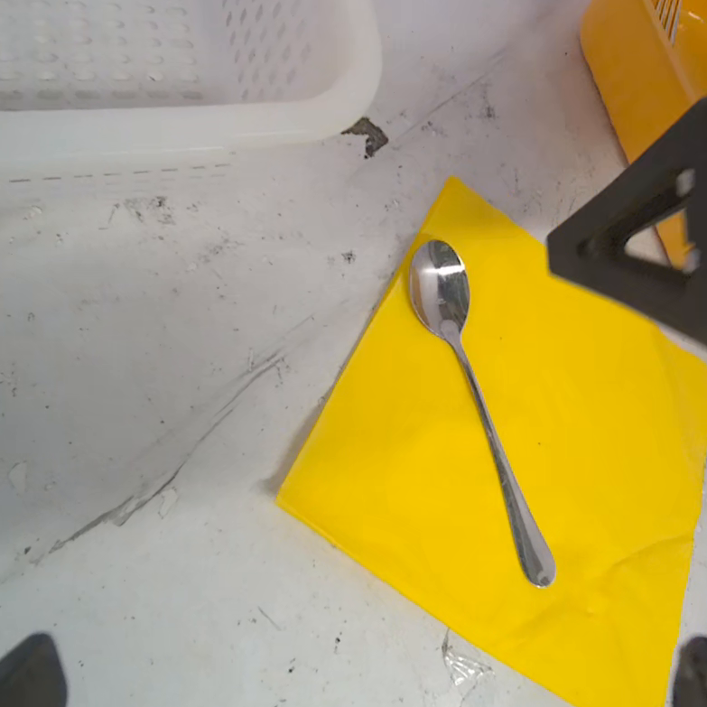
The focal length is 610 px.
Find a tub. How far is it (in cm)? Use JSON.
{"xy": [632, 73], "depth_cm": 37.1}
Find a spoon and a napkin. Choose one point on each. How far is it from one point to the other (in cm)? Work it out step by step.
Spoon: at (483, 412), depth ≈ 30.4 cm
Napkin: at (584, 450), depth ≈ 31.8 cm
Gap in the image plane ≈ 5.9 cm
Depth gap = 31.8 - 30.4 = 1.4 cm
Total distance = sqrt(gap in the image plane^2 + depth gap^2) = sqrt(5.9^2 + 1.4^2) = 6.1 cm
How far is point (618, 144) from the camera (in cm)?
40.4
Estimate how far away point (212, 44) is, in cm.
31.1
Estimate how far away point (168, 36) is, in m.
0.309
